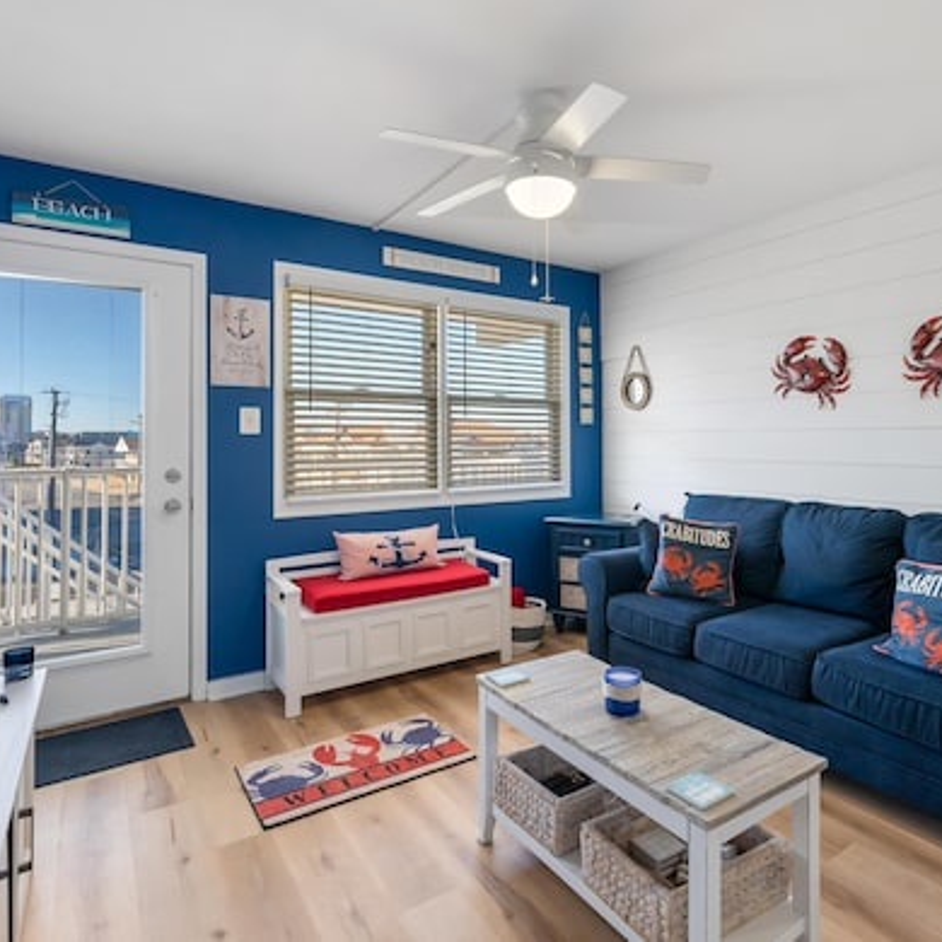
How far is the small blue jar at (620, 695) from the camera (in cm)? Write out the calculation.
Opposite edges: (622, 666), (622, 718)
Real span ≈ 15.2 cm
Apparent span = 718 - 666 = 52 px
Focal length ≈ 660 px
Distance from the camera = focal length · real span / apparent span = 660 · 15.2 / 52 = 192.9 cm
